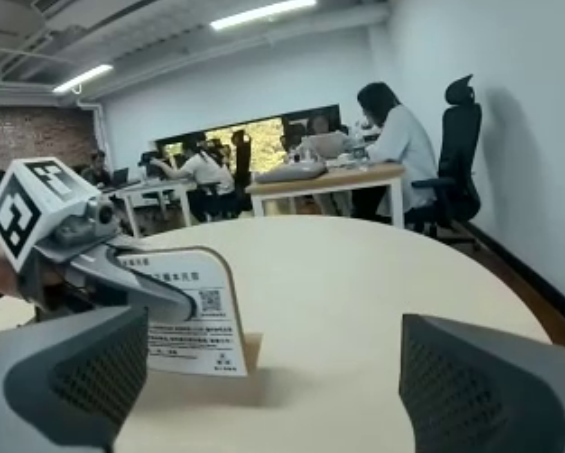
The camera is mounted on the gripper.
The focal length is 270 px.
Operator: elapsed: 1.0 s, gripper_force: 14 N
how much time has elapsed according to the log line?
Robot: The elapsed time is 1.0 s.
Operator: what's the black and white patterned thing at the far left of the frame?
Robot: It's a white cube-like block with black square fiducial-style markers on its faces.
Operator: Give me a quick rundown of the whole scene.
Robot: A pale round table fills the foreground, with dark gripper fingers at the bottom corners and another gripper-like device on the left by a printed card with a QR code. Behind it, several people sit working at desks in an office with white walls, a brick section and ceiling lights.
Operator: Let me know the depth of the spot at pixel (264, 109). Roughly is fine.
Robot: 4.0 m from the camera.
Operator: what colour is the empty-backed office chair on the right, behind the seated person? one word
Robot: Black
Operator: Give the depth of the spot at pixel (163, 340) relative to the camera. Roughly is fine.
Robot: It's roughly 0.2 m from the lens.
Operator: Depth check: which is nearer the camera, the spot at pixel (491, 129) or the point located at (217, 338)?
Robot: The point located at (217, 338) is in front.
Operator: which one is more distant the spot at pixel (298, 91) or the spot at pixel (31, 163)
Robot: The spot at pixel (298, 91), I'd say.
